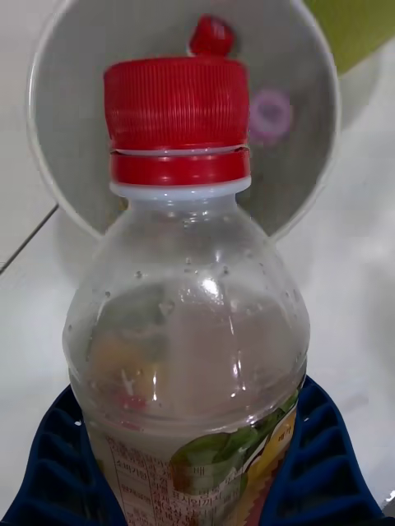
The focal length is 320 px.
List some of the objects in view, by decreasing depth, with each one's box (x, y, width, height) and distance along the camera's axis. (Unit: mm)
1. green object: [305, 0, 90, 74], 339 mm
2. pink plastic ring: [249, 90, 44, 55], 238 mm

